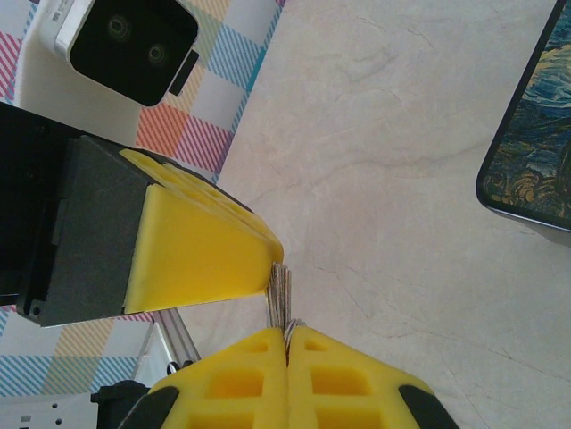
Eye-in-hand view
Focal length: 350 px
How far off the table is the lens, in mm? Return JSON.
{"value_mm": 259}
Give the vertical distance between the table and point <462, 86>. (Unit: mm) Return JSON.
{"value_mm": 0}
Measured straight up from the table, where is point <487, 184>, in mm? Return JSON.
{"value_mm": 86}
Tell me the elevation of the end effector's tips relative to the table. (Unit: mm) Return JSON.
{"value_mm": 197}
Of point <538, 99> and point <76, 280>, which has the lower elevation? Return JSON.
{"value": "point <538, 99>"}
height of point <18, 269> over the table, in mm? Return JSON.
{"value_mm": 258}
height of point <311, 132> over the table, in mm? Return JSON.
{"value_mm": 0}
